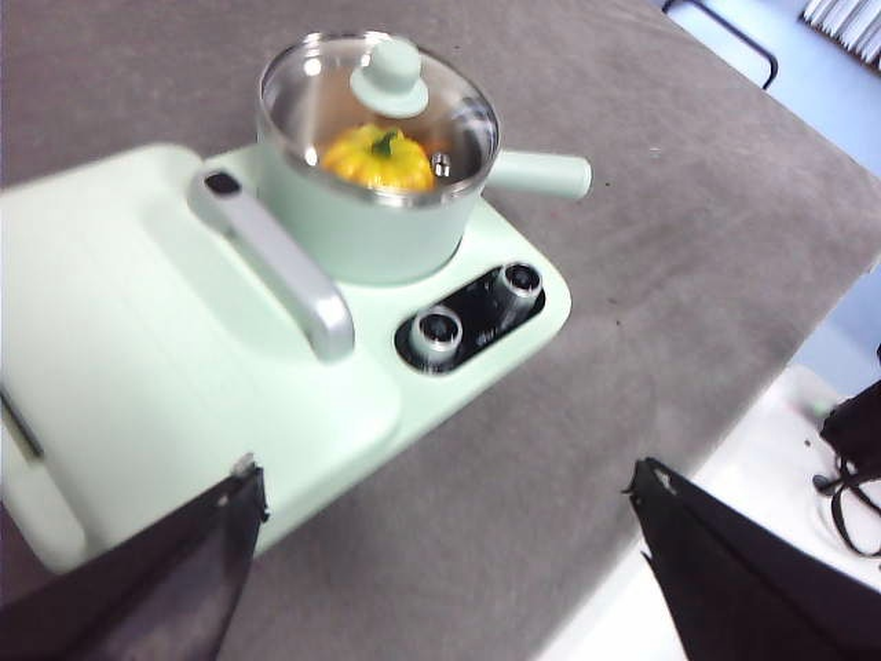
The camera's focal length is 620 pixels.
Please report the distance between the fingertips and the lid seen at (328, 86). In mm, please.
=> 350
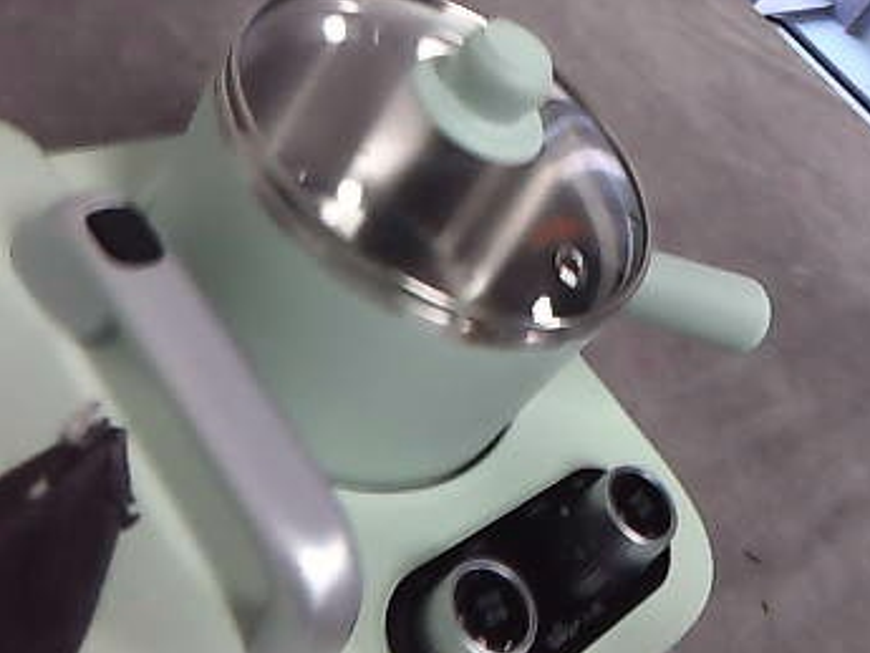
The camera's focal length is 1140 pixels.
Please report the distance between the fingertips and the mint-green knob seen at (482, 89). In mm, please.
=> 244
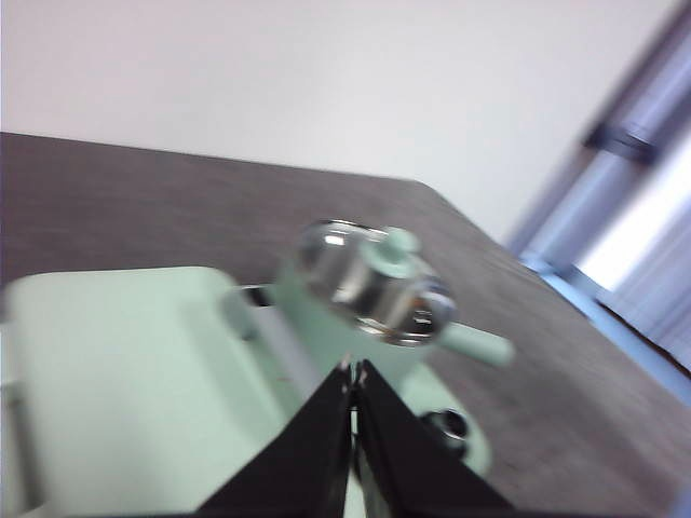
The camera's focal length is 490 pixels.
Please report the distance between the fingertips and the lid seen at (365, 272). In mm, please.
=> 284
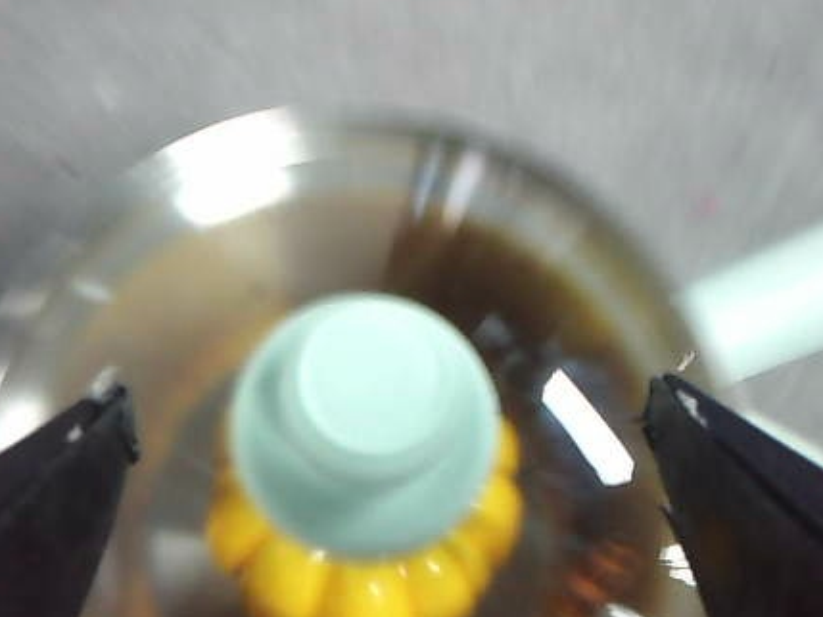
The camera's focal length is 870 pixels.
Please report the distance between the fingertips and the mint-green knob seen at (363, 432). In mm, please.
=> 19
